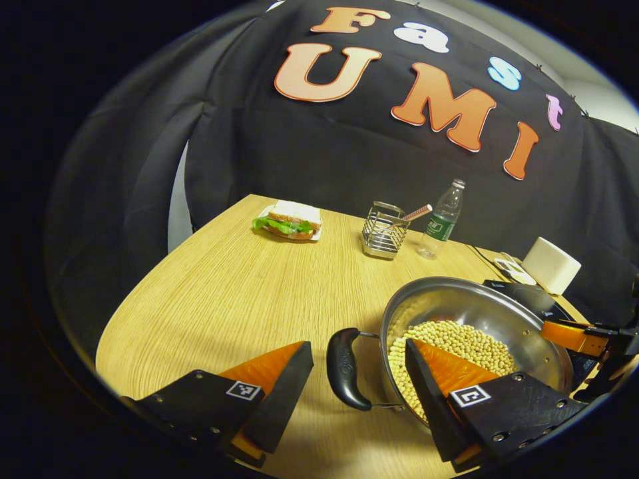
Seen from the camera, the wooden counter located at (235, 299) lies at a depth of 23.3 centimetres.
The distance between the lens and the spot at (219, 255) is 30.2 centimetres.
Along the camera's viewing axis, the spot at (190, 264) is 26.2 centimetres out.
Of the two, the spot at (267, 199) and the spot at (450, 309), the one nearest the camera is the spot at (450, 309).
